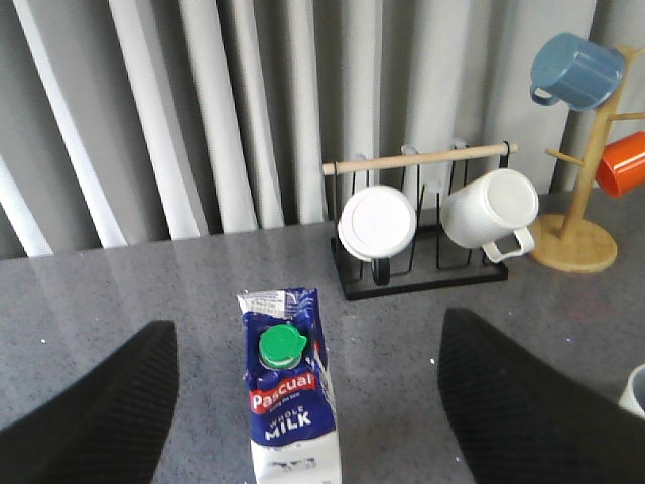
**camera to the spot at (289, 37) distance pls
In centimetres, please. A rough figure will do.**
Roughly 64 cm.

**What is the Euclidean distance between the spot at (460, 27) and the spot at (237, 206) in centimetres? A rough figure will do.**
Roughly 41 cm.

**quick check: the spot at (460, 27) or the spot at (379, 412) closer to cam?**
The spot at (379, 412).

**Range to the spot at (348, 412) in centimetres? A rough figure will do.**
Roughly 53 cm.

**depth of the spot at (237, 206)
In centimetres, please. A rough figure will do.**
Roughly 78 cm.

**Determine whether the spot at (326, 198) is located at a distance greater than 30 cm from the camera.**
Yep.

